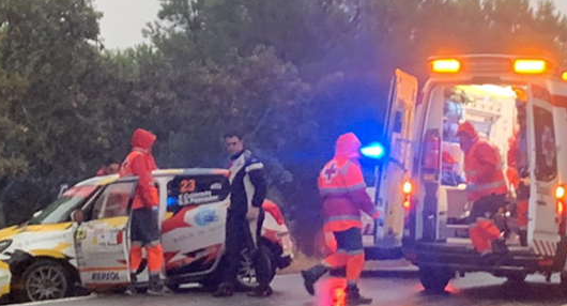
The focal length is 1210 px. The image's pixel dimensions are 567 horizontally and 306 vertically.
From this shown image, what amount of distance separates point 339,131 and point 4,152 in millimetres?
18709

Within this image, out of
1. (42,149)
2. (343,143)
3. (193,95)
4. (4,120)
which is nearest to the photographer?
(343,143)

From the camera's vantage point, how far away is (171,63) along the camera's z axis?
45376mm

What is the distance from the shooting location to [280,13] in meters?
45.8

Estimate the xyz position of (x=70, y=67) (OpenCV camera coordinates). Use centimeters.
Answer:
(-501, -200, 2874)

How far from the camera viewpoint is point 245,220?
14.5 m

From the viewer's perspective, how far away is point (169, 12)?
49.6 metres

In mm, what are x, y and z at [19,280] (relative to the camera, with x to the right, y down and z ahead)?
(-3048, 1480, 14164)

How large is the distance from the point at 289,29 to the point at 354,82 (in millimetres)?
4462

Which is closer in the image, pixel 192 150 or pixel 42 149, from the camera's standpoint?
pixel 42 149

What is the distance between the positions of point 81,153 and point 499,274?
52.1ft

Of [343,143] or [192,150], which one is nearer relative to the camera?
[343,143]

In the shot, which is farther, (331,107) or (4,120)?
(331,107)

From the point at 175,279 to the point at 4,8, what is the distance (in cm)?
1372

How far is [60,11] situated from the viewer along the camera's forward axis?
28736mm

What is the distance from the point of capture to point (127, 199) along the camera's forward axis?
14.7m

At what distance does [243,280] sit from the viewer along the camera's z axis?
15.8 meters

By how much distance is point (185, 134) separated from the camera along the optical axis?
1449 inches

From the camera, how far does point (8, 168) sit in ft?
61.4

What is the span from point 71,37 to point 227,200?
1458cm

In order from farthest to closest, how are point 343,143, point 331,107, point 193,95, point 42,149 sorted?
point 331,107, point 193,95, point 42,149, point 343,143

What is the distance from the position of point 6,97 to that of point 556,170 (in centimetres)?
845

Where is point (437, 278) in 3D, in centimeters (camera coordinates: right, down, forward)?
(202, 165, 1582)
